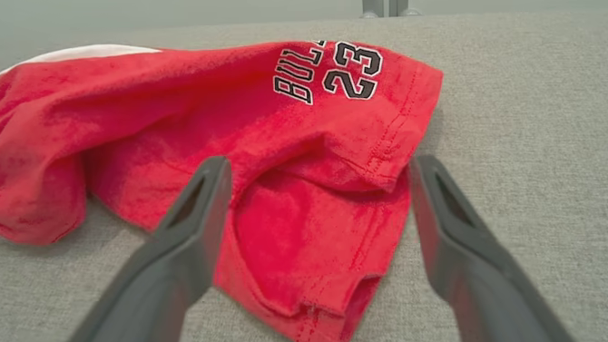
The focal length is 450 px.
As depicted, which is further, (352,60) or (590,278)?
(352,60)

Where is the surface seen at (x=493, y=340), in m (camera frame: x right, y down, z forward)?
(0.029, 0.026, 0.070)

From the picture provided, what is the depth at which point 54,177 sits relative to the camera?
0.22 m

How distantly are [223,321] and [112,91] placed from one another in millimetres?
122

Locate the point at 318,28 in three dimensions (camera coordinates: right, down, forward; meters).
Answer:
(0.015, -0.140, 0.430)

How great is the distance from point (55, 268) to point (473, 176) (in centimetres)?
23.1

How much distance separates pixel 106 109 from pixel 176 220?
0.16 m

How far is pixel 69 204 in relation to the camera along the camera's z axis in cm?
23.2

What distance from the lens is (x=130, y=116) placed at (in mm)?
233

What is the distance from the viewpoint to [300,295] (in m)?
0.19

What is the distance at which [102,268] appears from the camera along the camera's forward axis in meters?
0.24

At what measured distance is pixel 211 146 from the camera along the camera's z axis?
0.25m

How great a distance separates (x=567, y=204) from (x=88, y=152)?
260mm

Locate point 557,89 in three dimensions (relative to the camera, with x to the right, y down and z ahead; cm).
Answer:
(17.4, -5.6, 30.3)

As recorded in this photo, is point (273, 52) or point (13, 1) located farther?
point (13, 1)

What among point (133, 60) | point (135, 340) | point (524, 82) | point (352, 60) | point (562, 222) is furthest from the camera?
point (524, 82)

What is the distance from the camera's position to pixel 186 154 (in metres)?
0.25

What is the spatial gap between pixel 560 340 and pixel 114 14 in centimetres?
91.4

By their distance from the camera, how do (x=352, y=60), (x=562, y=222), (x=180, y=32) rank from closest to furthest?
(x=562, y=222)
(x=352, y=60)
(x=180, y=32)

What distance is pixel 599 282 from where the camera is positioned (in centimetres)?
20.1

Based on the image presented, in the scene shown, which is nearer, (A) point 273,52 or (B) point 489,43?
(A) point 273,52

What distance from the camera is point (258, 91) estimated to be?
0.26 metres

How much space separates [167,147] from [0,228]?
9.4 centimetres
